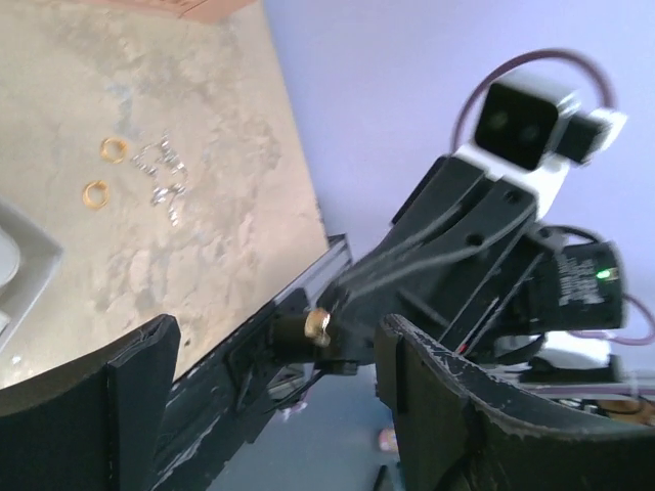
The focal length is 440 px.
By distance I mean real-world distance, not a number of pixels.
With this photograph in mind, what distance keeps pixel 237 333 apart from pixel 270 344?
0.177 ft

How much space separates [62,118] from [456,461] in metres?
0.40

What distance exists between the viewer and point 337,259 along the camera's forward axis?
2.593 ft

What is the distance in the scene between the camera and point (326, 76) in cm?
73.4

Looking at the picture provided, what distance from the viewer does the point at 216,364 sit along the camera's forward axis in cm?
47.9

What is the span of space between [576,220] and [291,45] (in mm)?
527

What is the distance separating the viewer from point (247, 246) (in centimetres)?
56.7

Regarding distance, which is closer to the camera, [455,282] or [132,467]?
[132,467]

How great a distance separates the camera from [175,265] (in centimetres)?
45.2

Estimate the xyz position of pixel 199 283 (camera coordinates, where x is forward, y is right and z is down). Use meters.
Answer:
(0.479, -0.142, 0.042)

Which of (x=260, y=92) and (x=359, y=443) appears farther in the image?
(x=359, y=443)

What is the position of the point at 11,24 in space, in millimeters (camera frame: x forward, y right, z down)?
(330, -247, -173)

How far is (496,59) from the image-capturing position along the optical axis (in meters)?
0.63

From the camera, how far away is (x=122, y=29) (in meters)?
0.43

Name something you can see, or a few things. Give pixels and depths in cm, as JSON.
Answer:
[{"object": "worktop", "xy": [204, 240], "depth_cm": 49.5}]

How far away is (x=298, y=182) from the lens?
0.71 meters

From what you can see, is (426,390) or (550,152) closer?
(426,390)

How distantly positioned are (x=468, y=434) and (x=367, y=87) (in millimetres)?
700
